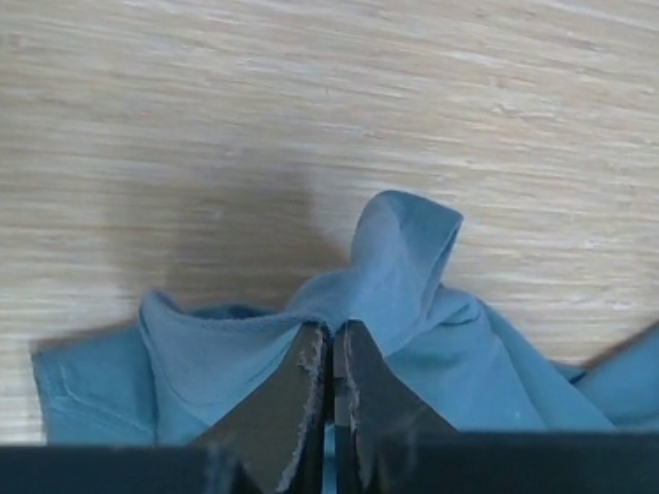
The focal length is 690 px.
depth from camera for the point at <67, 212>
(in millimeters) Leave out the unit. 334
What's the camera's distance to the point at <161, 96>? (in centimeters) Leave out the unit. 34.8
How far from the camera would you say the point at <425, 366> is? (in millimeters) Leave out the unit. 388
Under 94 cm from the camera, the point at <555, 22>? yes
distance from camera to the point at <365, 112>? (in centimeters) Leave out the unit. 38.8
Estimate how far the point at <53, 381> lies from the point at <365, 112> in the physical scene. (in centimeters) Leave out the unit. 21.3
